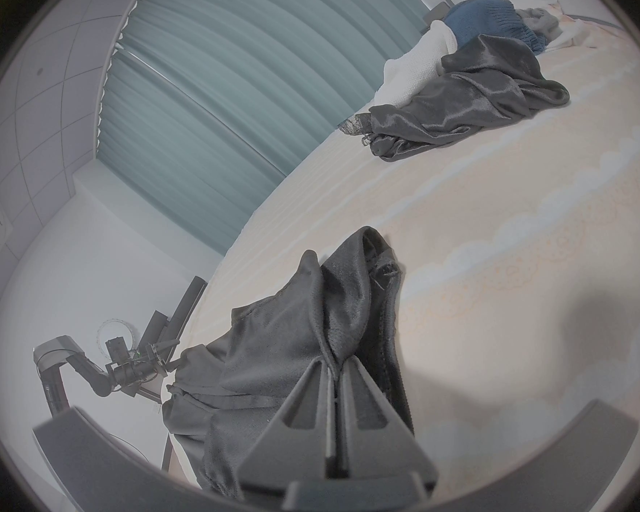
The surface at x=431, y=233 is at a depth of 0.106 m.
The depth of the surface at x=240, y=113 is 1.177 m.
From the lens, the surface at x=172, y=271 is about 2.039 m away.
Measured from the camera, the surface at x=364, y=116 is 0.214 m away.
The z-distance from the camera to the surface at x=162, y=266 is 1.960 m.
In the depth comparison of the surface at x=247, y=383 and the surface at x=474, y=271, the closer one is the surface at x=474, y=271.
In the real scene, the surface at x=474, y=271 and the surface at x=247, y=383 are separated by 0.184 m, point to point.
